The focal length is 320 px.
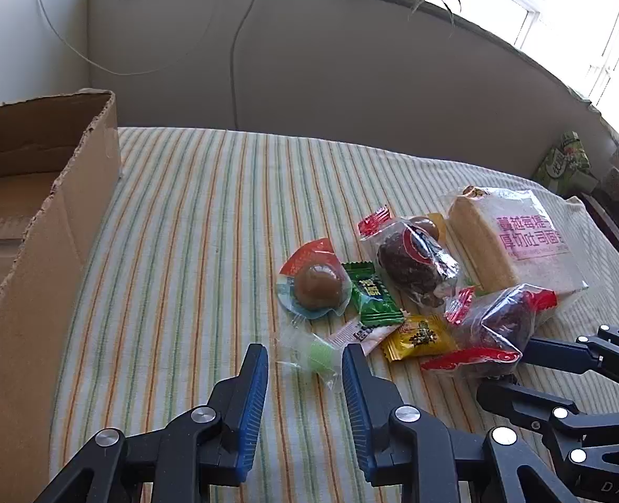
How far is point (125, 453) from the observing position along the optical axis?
0.06 m

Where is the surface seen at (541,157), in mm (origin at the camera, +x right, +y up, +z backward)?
(695, 295, -763)

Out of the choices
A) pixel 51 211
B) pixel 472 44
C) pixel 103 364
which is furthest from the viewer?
pixel 472 44

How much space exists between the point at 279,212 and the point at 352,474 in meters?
0.16

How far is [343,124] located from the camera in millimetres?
634

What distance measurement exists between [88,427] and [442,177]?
0.34 metres

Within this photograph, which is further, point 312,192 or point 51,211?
point 312,192

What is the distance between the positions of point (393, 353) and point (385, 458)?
9.2cm

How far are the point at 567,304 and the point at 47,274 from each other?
1.079 ft

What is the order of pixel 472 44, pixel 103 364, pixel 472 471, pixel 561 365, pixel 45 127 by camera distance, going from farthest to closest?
pixel 472 44 → pixel 45 127 → pixel 561 365 → pixel 103 364 → pixel 472 471

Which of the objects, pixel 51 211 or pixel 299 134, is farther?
pixel 299 134

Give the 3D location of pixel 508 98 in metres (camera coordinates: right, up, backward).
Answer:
(0.483, 0.380, -0.617)

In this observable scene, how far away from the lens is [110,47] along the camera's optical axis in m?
0.42

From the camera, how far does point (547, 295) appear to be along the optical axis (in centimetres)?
14.6

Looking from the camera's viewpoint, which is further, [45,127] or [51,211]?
[45,127]

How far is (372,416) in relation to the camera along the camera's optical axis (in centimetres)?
7.6

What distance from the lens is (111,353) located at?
0.12 meters

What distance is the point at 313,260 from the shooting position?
170 millimetres

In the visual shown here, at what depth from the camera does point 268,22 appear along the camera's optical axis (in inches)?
17.95

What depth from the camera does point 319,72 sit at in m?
0.54

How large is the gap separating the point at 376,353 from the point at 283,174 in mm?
147

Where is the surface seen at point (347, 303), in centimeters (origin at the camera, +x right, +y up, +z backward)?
(2.1, -2.8, -17.2)

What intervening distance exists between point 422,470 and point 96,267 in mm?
174
